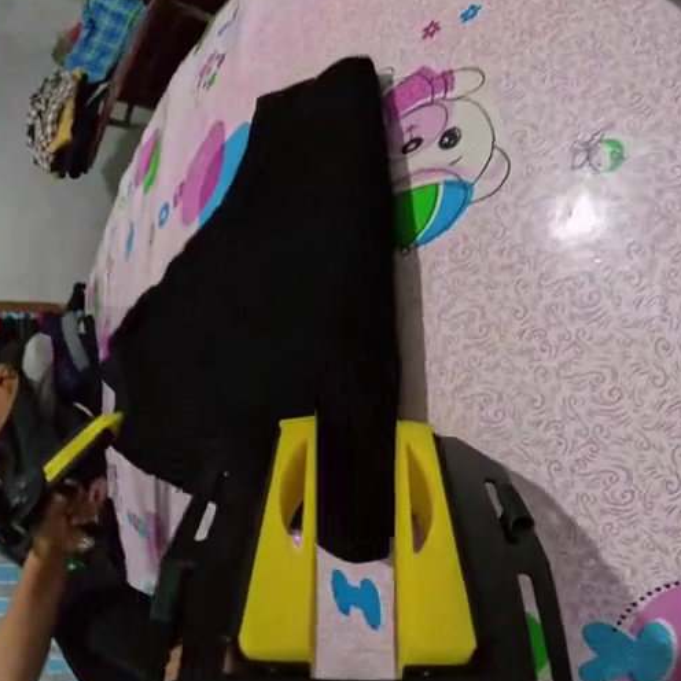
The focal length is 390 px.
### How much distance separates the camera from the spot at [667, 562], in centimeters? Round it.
10

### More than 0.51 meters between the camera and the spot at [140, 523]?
yes

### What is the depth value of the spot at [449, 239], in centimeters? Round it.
20

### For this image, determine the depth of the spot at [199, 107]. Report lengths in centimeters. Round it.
57

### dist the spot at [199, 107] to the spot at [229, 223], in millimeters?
388

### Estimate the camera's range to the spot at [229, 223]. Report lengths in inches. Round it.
14

